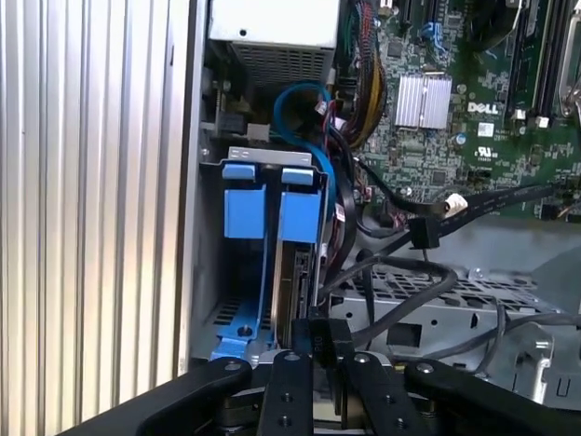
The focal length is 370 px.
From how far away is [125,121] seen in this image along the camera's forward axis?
34.9 centimetres

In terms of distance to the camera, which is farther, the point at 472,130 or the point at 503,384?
the point at 472,130

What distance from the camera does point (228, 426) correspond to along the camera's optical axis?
0.102 m

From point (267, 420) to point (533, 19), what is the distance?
0.352m

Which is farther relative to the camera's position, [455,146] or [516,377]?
[455,146]

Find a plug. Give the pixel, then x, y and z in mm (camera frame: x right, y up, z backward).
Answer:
[420, 233], at (56, -7, -158)

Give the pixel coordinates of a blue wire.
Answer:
[277, 109]

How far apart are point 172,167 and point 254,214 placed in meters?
0.187

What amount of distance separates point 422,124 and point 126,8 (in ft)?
0.948

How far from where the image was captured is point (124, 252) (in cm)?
36.2

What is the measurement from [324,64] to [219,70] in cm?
5.9

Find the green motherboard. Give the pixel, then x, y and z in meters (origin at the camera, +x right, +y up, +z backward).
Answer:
(475,105), at (0.159, 0.097, -0.316)

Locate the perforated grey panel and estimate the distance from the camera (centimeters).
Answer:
(428, 316), 26.0 centimeters

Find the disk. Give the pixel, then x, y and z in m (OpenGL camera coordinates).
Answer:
(298,281), at (0.004, -0.036, -0.207)

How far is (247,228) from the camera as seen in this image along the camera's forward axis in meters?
0.199

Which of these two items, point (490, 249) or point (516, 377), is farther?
point (490, 249)

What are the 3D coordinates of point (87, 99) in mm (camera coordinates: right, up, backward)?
(-193, 113, -347)

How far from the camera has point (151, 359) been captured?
1.229 feet

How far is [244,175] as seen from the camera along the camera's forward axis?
19.1 cm

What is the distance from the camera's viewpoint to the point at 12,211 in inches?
14.18

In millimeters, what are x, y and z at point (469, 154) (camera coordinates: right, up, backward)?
(157, 56, -323)

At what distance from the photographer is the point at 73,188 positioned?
35.6 cm
